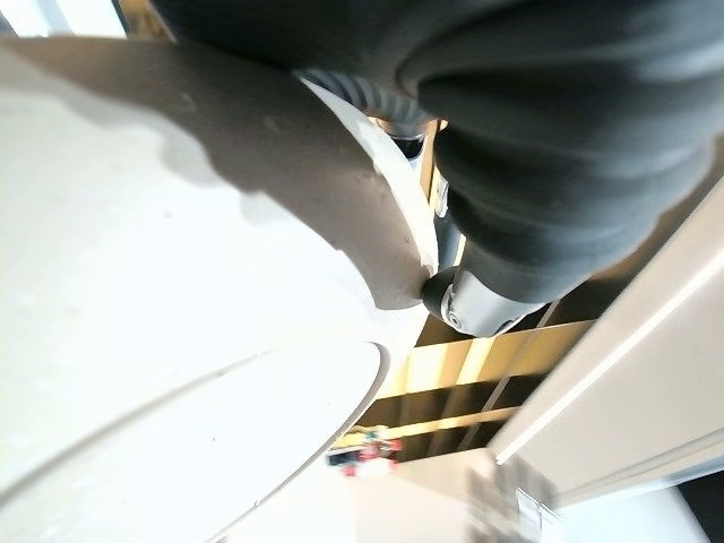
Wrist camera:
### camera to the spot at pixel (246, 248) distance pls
Around 68 millimeters.

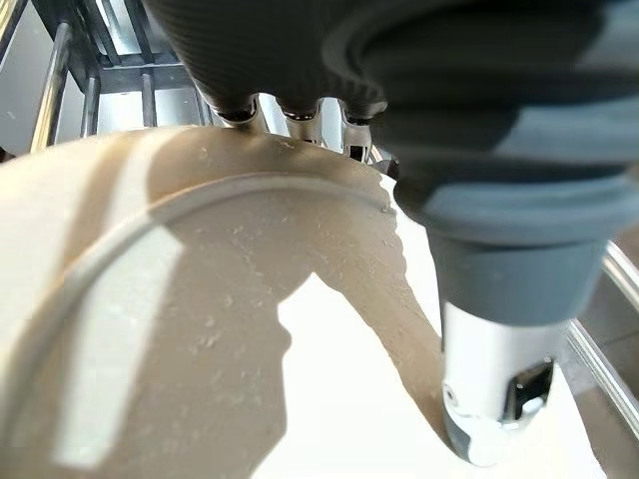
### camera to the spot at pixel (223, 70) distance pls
Around 78 millimeters.

